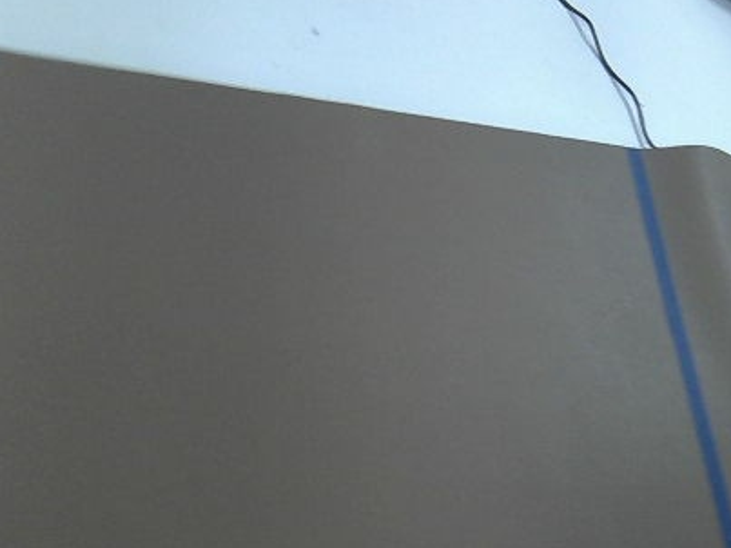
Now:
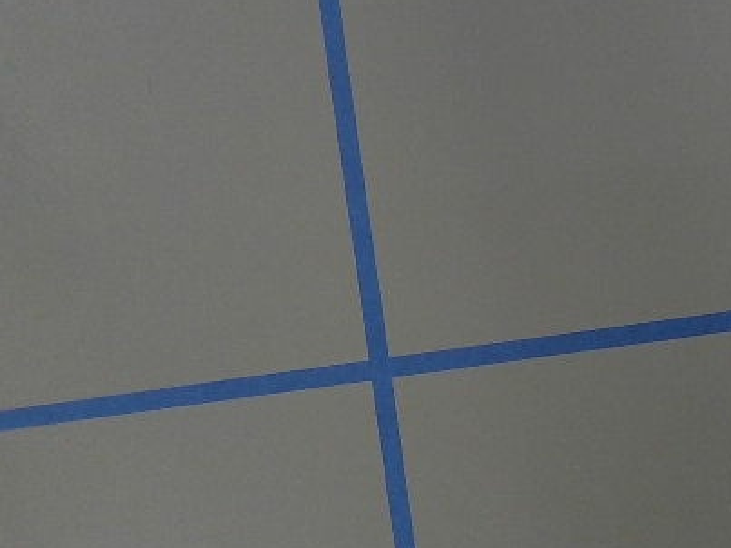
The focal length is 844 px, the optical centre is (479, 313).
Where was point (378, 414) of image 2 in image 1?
out of view
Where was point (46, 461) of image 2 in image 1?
out of view
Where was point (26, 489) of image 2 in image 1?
out of view
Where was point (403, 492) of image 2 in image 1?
out of view
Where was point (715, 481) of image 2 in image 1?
out of view
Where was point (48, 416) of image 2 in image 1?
out of view
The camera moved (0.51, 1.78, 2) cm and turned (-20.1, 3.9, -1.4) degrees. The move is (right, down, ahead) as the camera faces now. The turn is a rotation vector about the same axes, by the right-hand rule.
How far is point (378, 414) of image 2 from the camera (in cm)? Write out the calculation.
Match in image 1: out of view, so can't triangulate
Depth ≈ 41.9 cm
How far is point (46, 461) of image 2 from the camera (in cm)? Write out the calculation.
Match in image 1: out of view, so can't triangulate
Depth ≈ 42.0 cm
